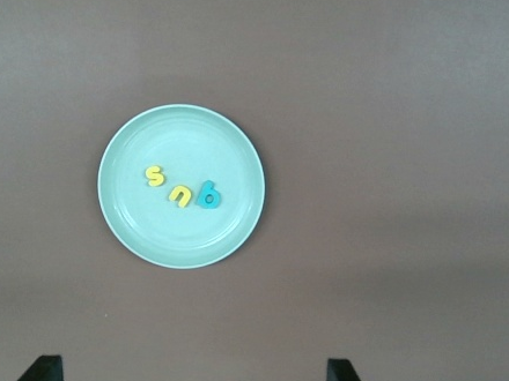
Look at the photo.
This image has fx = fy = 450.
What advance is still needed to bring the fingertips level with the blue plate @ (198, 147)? 39.3 cm
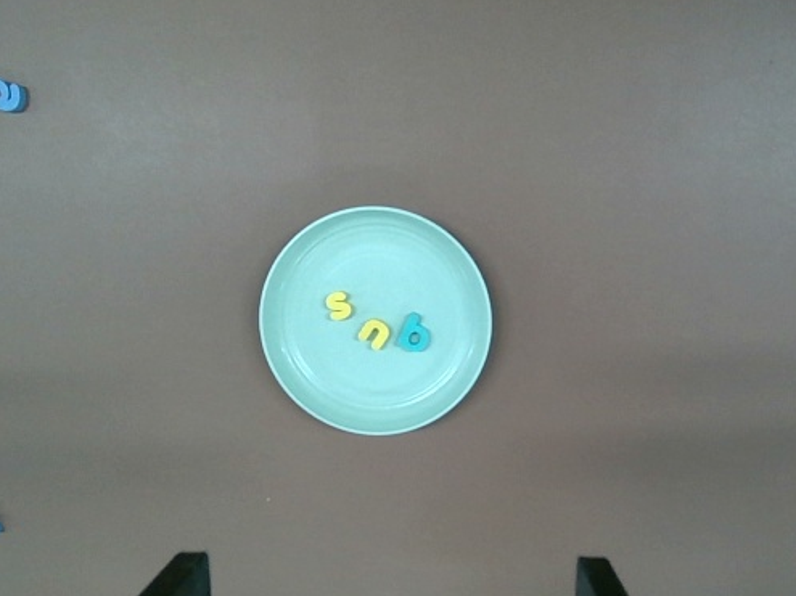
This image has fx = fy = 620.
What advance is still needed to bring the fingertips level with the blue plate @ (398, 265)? 39.2 cm
